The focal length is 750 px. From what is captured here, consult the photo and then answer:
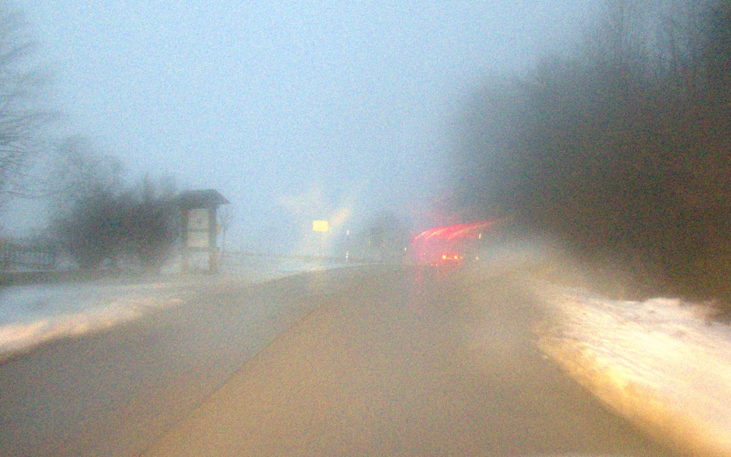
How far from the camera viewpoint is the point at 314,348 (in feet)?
32.5

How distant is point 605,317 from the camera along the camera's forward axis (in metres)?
12.5

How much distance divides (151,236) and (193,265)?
2866 mm

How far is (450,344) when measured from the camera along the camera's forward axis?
34.0 ft

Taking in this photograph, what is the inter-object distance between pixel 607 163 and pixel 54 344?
1403cm

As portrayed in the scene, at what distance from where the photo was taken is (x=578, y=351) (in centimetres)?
868

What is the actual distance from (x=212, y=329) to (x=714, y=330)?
7.52 meters

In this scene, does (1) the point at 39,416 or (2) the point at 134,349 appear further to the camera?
(2) the point at 134,349

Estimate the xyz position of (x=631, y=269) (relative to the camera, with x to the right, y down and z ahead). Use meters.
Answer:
(7.95, 1.17, 22.07)

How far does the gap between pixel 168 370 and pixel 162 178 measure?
19.6m

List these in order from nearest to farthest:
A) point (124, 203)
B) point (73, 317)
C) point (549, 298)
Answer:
point (73, 317)
point (549, 298)
point (124, 203)

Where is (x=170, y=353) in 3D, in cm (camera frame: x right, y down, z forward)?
(-240, 147, 926)

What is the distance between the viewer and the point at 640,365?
7591 mm

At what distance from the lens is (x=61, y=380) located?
767 cm

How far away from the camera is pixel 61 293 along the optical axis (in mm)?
19877

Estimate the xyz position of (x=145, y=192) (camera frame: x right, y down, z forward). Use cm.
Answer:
(-751, -117, 2578)

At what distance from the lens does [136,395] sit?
707 cm

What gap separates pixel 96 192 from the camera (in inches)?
978

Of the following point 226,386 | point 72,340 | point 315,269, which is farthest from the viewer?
point 315,269

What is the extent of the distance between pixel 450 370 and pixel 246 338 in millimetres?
3777

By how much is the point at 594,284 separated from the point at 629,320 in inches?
378

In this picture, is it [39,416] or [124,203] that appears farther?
[124,203]

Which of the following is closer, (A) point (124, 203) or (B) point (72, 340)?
(B) point (72, 340)
